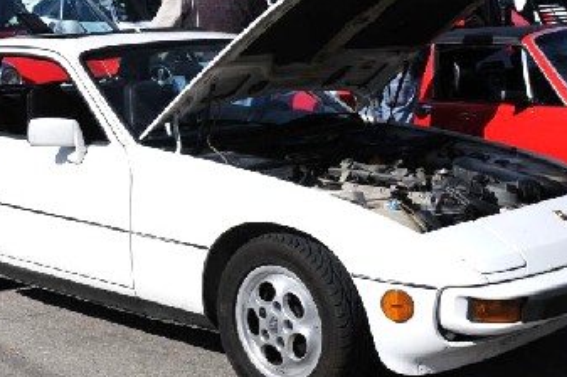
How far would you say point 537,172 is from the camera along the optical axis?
529 centimetres

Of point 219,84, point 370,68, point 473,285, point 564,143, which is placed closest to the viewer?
point 473,285

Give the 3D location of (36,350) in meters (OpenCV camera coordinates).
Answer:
(-1.09, 0.71, 5.22)

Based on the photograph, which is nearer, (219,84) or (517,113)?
(219,84)

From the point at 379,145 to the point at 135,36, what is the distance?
1.29 meters

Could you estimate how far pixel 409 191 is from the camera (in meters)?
4.82

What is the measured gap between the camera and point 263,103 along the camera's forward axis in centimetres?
556

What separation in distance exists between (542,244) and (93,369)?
6.28 feet

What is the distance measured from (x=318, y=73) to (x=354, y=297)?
171cm

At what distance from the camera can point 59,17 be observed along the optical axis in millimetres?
9569

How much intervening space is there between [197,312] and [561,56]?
12.7ft

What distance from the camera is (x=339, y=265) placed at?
14.3ft

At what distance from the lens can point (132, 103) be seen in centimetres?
520

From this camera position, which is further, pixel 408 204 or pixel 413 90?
pixel 413 90

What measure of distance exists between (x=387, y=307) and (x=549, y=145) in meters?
3.57

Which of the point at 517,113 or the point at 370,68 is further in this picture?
the point at 517,113

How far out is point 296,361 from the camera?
4.49 metres

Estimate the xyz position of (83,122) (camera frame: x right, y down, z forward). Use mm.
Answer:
(-897, -297, 5293)

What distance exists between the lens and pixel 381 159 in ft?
17.6

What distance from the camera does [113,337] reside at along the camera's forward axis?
5.43 metres

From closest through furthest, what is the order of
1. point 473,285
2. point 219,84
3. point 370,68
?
point 473,285, point 219,84, point 370,68

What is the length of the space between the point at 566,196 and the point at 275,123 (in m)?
1.37

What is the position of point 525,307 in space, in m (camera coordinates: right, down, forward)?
(0.84, 0.41, 4.22)
